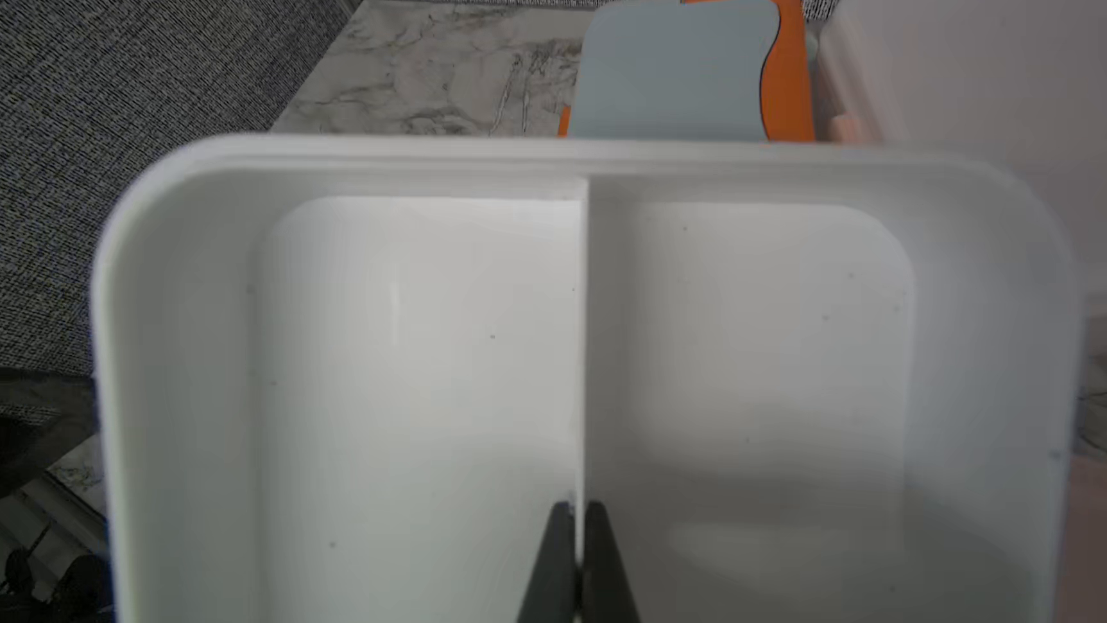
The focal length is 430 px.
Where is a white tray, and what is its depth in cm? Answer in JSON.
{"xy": [417, 337], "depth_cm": 9.8}
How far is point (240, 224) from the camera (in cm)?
8.7
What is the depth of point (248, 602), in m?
0.09
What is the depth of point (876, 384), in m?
0.10
